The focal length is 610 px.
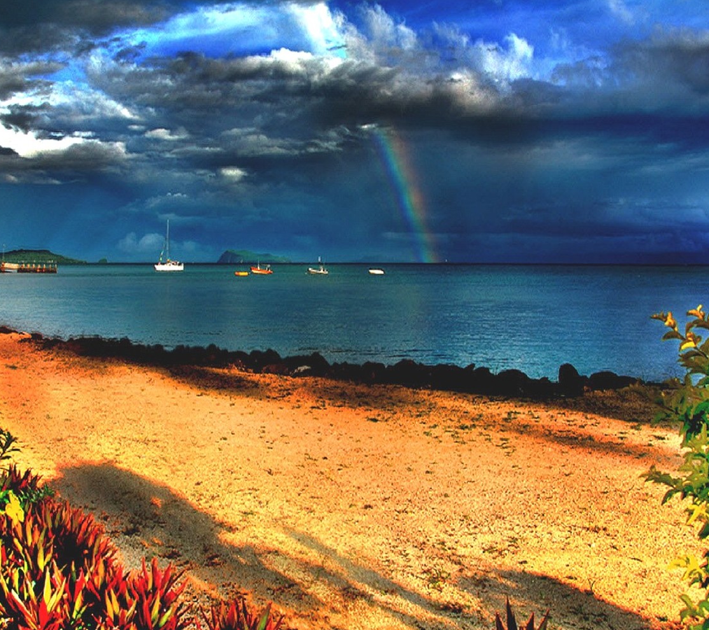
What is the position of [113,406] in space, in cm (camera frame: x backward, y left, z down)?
(-1222, 474, 180)

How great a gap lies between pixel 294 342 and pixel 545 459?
24.9 metres

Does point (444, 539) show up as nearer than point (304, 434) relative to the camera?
Yes

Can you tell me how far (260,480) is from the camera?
8.21 metres

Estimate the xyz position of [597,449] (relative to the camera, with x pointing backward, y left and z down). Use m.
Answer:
(-10.00, -3.87, 2.13)

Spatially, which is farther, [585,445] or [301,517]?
[585,445]

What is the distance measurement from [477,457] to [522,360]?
19587mm

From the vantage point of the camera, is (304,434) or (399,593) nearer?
(399,593)

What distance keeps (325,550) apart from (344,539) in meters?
0.32

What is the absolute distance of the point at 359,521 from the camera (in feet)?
22.4

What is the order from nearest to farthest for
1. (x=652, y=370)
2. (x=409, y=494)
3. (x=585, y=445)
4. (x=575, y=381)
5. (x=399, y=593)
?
(x=399, y=593) < (x=409, y=494) < (x=585, y=445) < (x=575, y=381) < (x=652, y=370)

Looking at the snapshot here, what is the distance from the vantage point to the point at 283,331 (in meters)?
39.0

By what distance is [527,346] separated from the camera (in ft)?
108

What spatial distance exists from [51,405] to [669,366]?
79.5 feet

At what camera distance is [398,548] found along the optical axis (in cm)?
613

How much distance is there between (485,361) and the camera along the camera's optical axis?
27.3 meters

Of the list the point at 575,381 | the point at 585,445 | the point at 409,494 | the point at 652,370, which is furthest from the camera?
the point at 652,370

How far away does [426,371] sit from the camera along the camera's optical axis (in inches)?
671

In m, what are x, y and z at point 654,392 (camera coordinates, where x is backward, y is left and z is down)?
(-14.36, -6.89, 1.78)

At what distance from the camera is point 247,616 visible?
2.93m

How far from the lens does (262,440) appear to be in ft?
33.6

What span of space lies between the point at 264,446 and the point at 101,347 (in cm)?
1413

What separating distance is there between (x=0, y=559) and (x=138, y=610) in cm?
78
